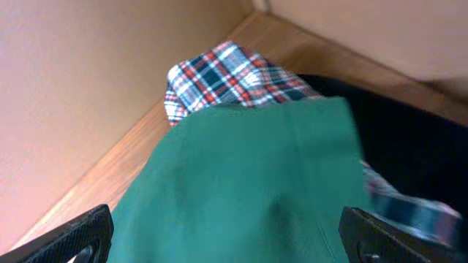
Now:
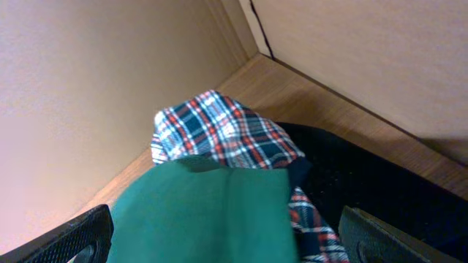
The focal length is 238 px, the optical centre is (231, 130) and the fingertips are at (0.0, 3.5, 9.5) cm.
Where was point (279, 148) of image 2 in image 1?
[303, 94]
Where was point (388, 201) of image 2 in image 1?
[400, 136]
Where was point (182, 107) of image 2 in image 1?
[198, 60]
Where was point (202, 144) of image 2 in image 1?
[225, 95]
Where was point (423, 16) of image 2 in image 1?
out of view
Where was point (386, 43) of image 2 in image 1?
out of view
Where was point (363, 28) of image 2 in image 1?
out of view
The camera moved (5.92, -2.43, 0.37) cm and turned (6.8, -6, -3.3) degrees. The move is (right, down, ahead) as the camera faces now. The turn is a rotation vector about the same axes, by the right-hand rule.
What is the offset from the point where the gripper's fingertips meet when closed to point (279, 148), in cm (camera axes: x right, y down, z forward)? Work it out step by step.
In image 1: (303, 94)
Lens distortion: small
Corrected for the turn = (303, 94) rotated by (-6.8, 6, 3.3) degrees = (332, 127)
Shift in x = 332 - 279 = 53 px
Pixels from centre = 332 - 231 = 101 px
Depth = (focal length · move right - pixels from centre · move ahead) / shift = (238 · 5.92 - 101 · 0.37) / 53 = (1408.96 - 37.37) / 53 = 1371.59 / 53 = 25.9 cm
Right of the camera = (x - centre x) · depth / focal length = (279 - 231) · 25.9 / 238 = 5.2 cm
Down from the camera = (y - centre y) · depth / focal length = (148 - 130) · 25.9 / 238 = 2.0 cm
From the fingertips = (right, down, depth) - fingertips = (5.2, 2.0, 25.9) - (0.0, 3.5, 9.5) = (5.2, -1.5, 16.4) cm
Between the fingers? no
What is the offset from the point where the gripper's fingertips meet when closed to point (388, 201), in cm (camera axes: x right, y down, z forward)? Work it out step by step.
In image 1: (400, 136)
Lens distortion: small
Corrected for the turn = (400, 136) rotated by (-6.8, 6, 3.3) degrees = (442, 178)
Shift in x = 442 - 388 = 54 px
Pixels from centre = 442 - 231 = 211 px
Depth = (focal length · move right - pixels from centre · move ahead) / shift = (238 · 5.92 - 211 · 0.37) / 54 = (1408.96 - 78.07) / 54 = 1330.89 / 54 = 24.6 cm
Right of the camera ≈ 16.4 cm
Down from the camera ≈ 7.4 cm
From the fingertips = (right, down, depth) - fingertips = (16.4, 7.4, 24.6) - (0.0, 3.5, 9.5) = (16.4, 3.9, 15.1) cm
Between the fingers? no
